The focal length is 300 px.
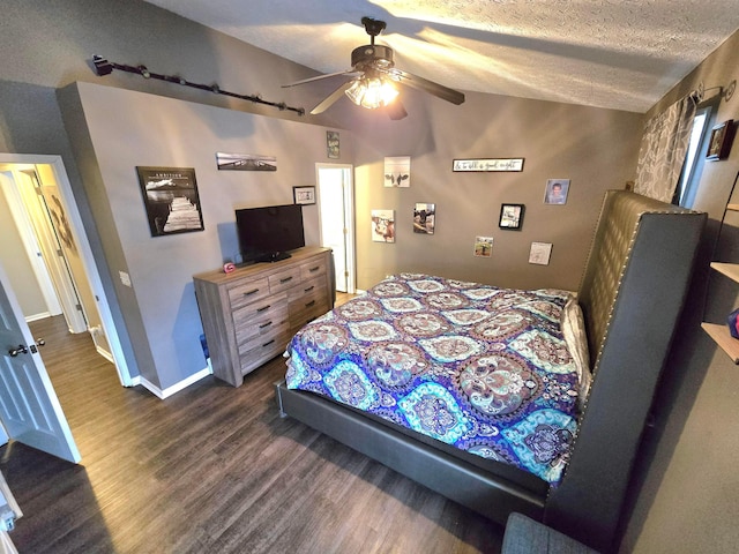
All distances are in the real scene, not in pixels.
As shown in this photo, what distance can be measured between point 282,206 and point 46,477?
2807 millimetres

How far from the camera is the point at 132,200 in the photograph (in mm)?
2346

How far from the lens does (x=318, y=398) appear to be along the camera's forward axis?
221 centimetres

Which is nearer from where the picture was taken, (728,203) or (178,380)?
(728,203)

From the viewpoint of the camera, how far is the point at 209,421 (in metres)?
2.47

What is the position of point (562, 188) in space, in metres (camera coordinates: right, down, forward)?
(2.17, -0.99, 3.32)

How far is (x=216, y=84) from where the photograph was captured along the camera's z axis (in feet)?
9.74

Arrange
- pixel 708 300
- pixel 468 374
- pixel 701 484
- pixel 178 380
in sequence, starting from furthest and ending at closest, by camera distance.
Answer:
1. pixel 178 380
2. pixel 468 374
3. pixel 708 300
4. pixel 701 484

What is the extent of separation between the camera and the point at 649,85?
2105 millimetres

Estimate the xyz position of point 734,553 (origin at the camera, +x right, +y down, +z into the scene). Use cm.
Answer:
(92, 69, 75)

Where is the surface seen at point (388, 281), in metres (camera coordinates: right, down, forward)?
(0.22, 0.05, 3.35)

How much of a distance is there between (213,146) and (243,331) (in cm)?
178

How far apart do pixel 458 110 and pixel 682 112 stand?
2.40m

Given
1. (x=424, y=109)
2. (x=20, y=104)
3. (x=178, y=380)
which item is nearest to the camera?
(x=20, y=104)

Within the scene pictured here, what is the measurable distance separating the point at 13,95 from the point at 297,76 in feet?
8.54

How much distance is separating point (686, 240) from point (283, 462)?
2.49 meters

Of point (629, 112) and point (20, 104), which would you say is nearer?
point (20, 104)

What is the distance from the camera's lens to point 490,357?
1.86 m

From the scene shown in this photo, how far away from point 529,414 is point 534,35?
2.09 m

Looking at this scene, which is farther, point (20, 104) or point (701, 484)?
point (20, 104)

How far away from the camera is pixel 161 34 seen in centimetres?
258

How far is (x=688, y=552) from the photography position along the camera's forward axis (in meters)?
0.91

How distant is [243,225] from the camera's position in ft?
9.84
